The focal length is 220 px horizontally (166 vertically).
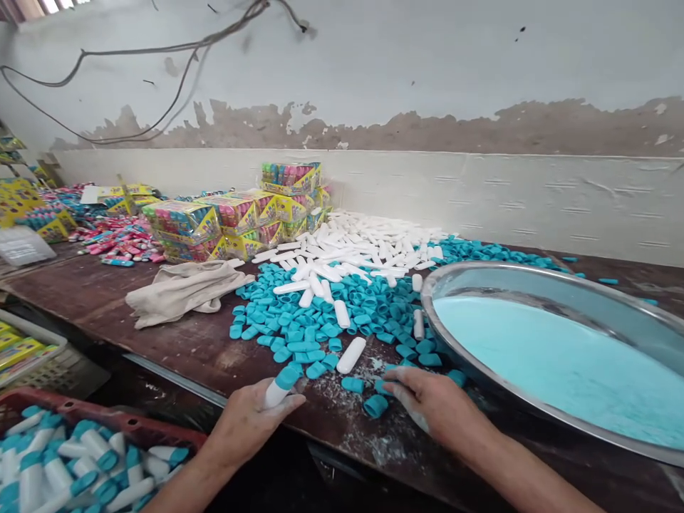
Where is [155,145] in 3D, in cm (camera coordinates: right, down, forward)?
(-97.1, -77.4, 101.6)

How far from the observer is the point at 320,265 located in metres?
0.609

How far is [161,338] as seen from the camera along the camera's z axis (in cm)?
36.6

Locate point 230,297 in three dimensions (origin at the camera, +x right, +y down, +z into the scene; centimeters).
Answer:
(-26.9, 13.0, 49.7)

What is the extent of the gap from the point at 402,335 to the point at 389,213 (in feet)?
2.391

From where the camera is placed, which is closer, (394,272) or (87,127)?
(394,272)

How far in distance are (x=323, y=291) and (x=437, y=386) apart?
286mm

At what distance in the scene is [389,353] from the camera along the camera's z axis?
16.35 inches

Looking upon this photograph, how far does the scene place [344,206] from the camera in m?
1.010

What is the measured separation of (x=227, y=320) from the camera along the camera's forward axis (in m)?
0.427

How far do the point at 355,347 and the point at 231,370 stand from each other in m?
0.211

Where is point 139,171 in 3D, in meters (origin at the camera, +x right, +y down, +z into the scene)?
(-1.232, -0.689, 1.169)

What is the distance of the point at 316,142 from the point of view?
0.868 m

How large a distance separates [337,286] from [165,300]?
37.4 centimetres

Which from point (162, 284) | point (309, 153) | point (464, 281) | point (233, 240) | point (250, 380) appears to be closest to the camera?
point (250, 380)

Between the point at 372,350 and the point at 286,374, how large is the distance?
203mm

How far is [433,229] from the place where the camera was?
3.200 feet

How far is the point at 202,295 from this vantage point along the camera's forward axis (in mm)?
446

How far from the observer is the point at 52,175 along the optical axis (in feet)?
4.432

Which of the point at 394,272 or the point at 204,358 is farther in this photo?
the point at 394,272

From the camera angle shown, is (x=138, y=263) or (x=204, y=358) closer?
(x=204, y=358)

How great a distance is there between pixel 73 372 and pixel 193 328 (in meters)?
0.744

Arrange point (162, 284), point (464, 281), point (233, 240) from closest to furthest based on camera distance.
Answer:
point (162, 284)
point (464, 281)
point (233, 240)
